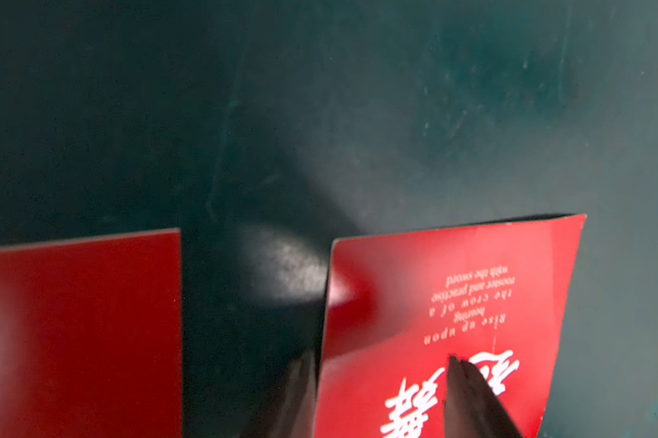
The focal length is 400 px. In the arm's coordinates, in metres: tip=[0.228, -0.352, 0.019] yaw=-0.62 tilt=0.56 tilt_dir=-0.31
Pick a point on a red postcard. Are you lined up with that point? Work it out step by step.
Red postcard: pixel (461, 290)
Spot straight below the gripper: (362, 356)
Error right in the image ≈ 0.032 m
Error up in the image ≈ 0.008 m
Image right, in the arm's axes = (cos(yaw), sin(yaw)) = (cos(-0.62), sin(-0.62)) = (0.814, -0.581)
Image up, in the arm's axes = (-sin(yaw), cos(yaw)) = (0.581, 0.814)
Move = error right × image right + error up × image up = 0.032 × (0.814, -0.581) + 0.008 × (0.581, 0.814) = (0.031, -0.012) m
Target = tip + move = (0.228, -0.352) + (0.031, -0.012) = (0.259, -0.364) m
Distance to move = √(0.031² + (-0.012)²) = 0.033 m
Lined up (within 0.02 m)? 0.033 ≥ 0.02, so no
